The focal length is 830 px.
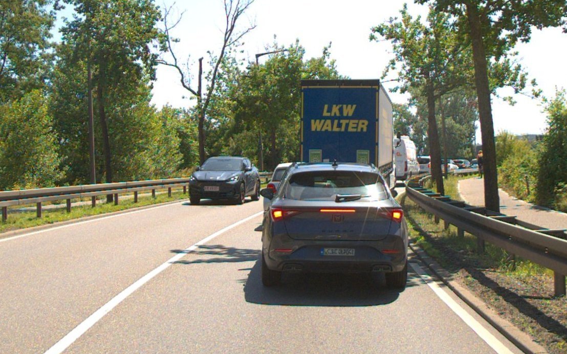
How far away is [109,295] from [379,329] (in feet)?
10.3

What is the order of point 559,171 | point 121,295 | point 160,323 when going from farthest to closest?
point 559,171, point 121,295, point 160,323

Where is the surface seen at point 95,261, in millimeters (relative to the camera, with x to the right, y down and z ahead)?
(-2762, 1181, 12113)

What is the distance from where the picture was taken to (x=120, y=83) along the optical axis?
2726 cm

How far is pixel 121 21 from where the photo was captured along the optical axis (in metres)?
26.0

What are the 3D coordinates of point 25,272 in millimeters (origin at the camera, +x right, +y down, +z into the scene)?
(-3395, 1196, 10839)

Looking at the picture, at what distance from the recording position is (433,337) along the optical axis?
7282 mm

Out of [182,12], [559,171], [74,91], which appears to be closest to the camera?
[559,171]

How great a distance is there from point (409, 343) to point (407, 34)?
60.5ft

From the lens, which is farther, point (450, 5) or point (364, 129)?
point (364, 129)

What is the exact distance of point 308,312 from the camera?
829cm

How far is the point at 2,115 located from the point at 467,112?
23.4m

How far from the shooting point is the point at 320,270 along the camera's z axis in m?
9.04

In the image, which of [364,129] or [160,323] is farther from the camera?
[364,129]

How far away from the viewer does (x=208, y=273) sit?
1101 centimetres

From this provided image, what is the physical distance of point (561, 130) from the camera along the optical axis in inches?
913

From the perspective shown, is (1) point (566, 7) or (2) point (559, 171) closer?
(1) point (566, 7)

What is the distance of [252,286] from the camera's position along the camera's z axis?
9.86m

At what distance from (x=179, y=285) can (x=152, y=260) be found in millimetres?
2526

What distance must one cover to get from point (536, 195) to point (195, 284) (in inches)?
715

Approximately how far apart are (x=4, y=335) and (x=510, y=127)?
42269 mm

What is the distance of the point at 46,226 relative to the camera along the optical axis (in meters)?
17.8

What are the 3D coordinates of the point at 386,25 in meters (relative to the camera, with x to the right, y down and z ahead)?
(3.05, -4.28, 24.43)
